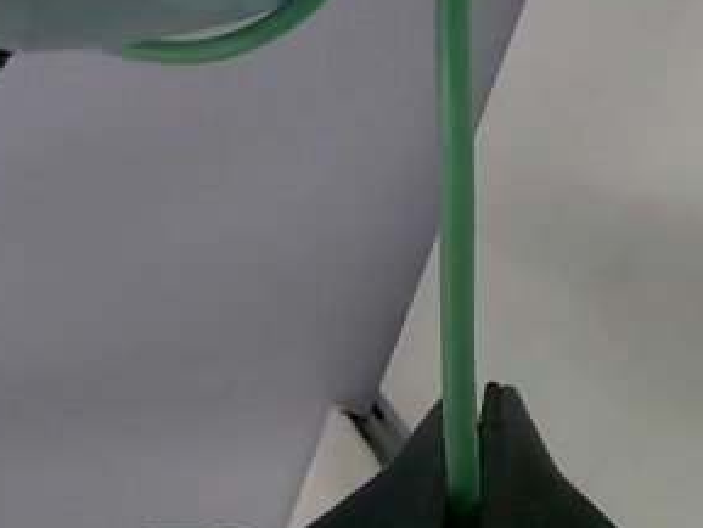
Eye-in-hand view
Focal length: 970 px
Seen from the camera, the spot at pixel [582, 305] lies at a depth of 44.3 cm.
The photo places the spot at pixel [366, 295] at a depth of 72.2 cm.
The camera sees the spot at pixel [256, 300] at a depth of 70.7 cm.
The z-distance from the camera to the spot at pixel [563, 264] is 47.4 cm.
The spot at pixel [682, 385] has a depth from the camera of 35.3 cm.
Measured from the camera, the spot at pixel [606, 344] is 41.2 cm away.
